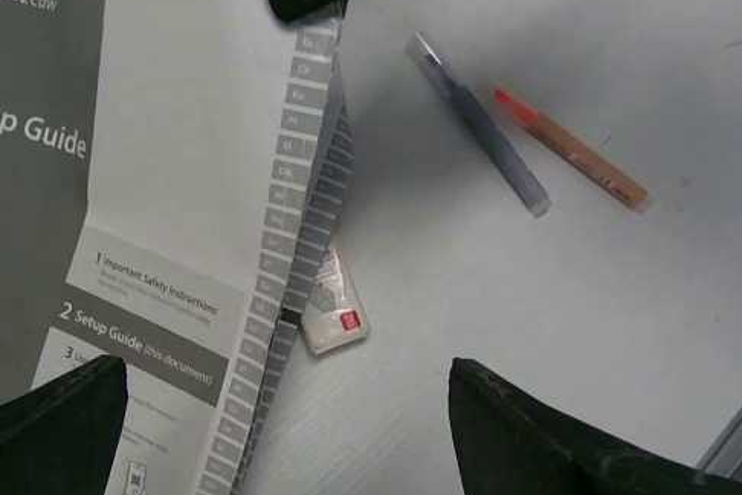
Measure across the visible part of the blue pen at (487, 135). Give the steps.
True size ~ 12.1 cm
Edges: (412, 38), (545, 210)
Apparent size = sqrt((545 - 412)**2 + (210 - 38)**2) = 217 px
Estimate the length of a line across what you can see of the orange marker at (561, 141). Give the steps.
True size ~ 10.7 cm
Edges: (494, 91), (646, 205)
Apparent size = sqrt((646 - 494)**2 + (205 - 91)**2) = 190 px
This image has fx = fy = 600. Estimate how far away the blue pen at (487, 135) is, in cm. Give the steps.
Distance = focal length * true size / apparent size = 600 * 12.1 / 217 = 33.5 cm
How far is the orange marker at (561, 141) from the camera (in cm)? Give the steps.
Distance = focal length * true size / apparent size = 600 * 10.7 / 190 = 33.8 cm
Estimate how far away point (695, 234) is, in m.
0.342
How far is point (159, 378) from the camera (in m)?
0.239
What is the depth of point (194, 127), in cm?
20.5
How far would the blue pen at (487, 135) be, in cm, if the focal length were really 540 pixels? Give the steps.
Distance = focal length * true size / apparent size = 540 * 12.1 / 217 = 30.1 cm
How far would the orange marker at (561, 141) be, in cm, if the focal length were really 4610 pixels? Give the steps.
Distance = focal length * true size / apparent size = 4610 * 10.7 / 190 = 259.6 cm
